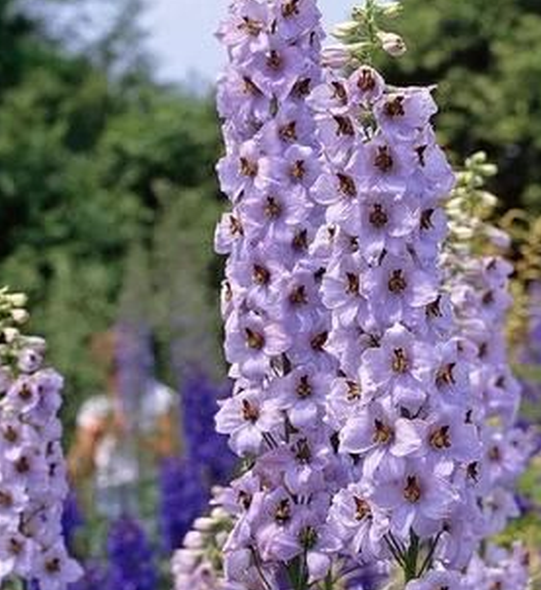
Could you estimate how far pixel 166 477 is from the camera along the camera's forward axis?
781cm

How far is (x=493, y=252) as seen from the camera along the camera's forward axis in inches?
190

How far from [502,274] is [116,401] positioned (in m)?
12.7

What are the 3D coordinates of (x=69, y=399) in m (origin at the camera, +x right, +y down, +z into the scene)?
(-1.88, 0.98, 16.91)

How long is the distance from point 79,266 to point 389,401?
25000mm

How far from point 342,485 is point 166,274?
11.9 metres

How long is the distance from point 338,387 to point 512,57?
20.3m

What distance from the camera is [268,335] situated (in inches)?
130

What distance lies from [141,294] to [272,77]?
11.8 meters

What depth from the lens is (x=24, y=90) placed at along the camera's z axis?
32015 mm

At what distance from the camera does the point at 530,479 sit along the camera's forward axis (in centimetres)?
621

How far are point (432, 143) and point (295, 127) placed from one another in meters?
0.45

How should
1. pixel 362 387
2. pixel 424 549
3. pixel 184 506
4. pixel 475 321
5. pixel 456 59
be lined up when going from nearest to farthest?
pixel 362 387, pixel 424 549, pixel 475 321, pixel 184 506, pixel 456 59

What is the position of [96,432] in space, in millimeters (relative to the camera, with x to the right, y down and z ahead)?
(-1649, 1308, 17113)

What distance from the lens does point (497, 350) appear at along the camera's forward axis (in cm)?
458

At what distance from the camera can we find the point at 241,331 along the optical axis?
331 cm

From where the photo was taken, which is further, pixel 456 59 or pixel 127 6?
pixel 127 6

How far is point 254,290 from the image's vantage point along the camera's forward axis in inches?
130

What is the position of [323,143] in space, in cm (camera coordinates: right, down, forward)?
(9, -25, 301)

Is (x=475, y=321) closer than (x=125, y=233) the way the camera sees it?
Yes

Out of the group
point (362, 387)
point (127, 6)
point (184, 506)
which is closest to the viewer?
point (362, 387)

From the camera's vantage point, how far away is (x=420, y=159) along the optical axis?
9.71ft
